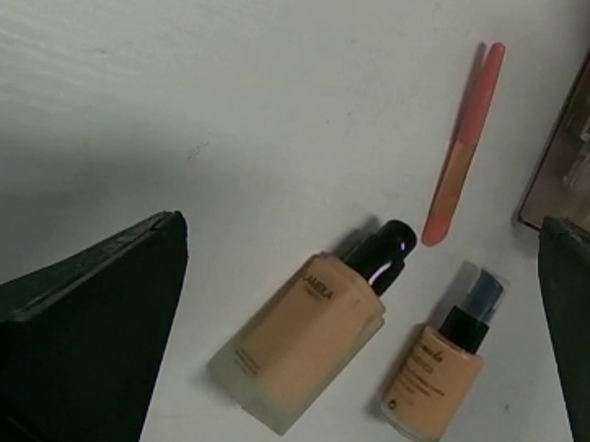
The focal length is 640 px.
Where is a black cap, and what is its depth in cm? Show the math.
Pixel: (378, 256)
Edge pixels: (362, 276), (410, 228)
Span in pixels = sqrt((410 - 362)^2 + (276 - 228)^2) = 68 px
True span: about 3.0 cm
Depth = focal length * true span / span in pixels = 640 * 3.0 / 68 = 28.2 cm
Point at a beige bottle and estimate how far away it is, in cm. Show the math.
Pixel: (432, 382)
Edge pixels: (402, 430), (495, 279)
Span in pixels = sqrt((495 - 402)^2 + (430 - 279)^2) = 177 px
True span: about 9.2 cm
Depth = focal length * true span / span in pixels = 640 * 9.2 / 177 = 33.3 cm
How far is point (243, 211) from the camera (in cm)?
25.1
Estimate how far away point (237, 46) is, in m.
0.226
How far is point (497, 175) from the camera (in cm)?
35.0
